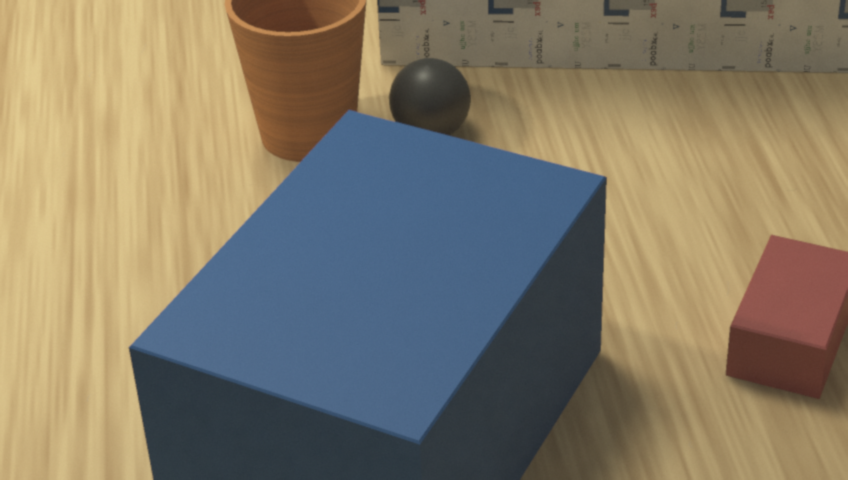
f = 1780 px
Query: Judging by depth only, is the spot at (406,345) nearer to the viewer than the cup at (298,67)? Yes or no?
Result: yes
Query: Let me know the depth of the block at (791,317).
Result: 71.6 cm
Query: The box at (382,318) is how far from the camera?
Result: 62.8 cm
